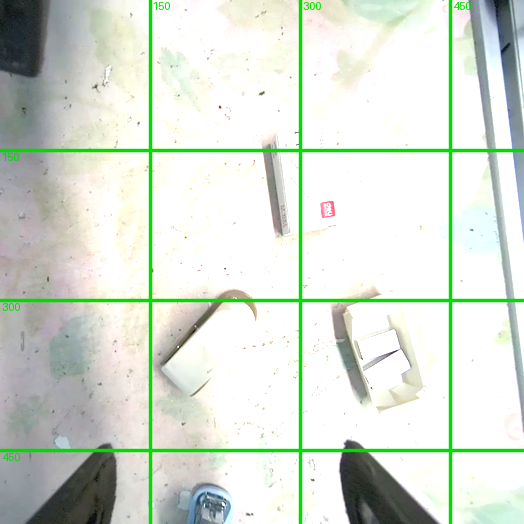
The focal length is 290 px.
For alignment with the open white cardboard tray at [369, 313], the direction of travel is right.
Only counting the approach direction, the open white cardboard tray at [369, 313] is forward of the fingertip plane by 8 centimeters.
